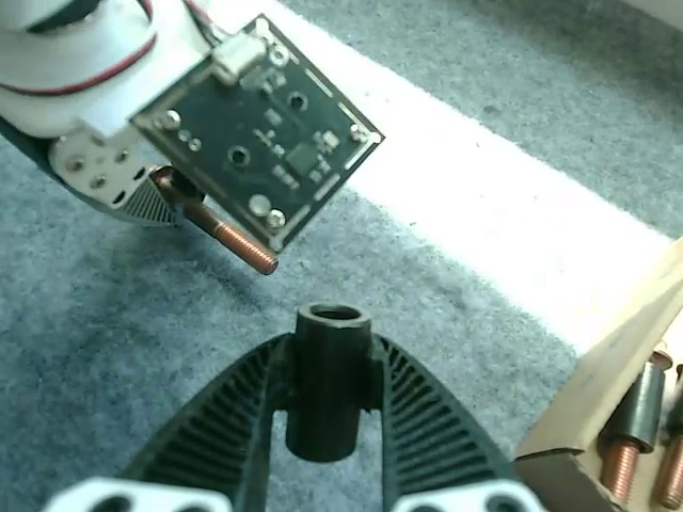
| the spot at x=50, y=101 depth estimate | 0.122 m |
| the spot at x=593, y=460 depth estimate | 0.198 m |
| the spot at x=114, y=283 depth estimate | 0.209 m |
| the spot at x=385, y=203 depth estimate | 0.247 m |
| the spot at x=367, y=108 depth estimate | 0.277 m |
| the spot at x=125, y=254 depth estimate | 0.215 m |
